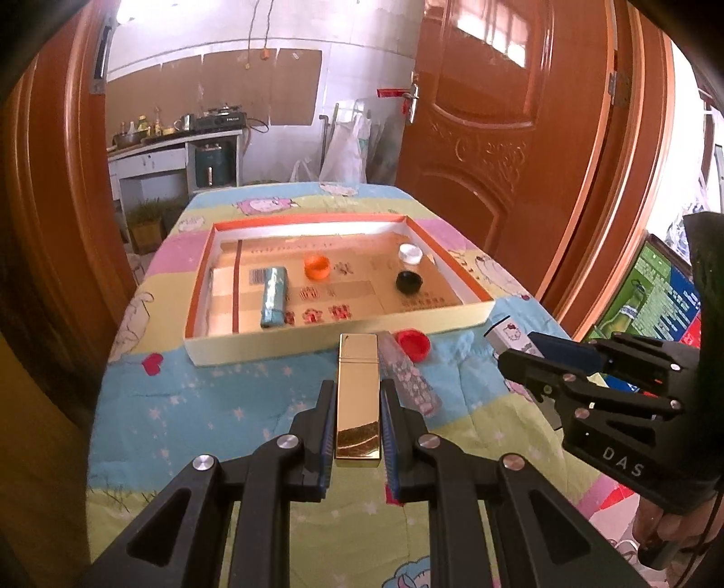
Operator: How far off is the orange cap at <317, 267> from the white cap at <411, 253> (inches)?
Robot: 5.1 in
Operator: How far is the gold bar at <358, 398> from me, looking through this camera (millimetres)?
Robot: 108 mm
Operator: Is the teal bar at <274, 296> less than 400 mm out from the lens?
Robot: yes
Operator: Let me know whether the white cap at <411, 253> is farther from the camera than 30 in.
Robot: no
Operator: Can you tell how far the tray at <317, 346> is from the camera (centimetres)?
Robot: 22.9 cm
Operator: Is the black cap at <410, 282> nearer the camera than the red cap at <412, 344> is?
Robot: no
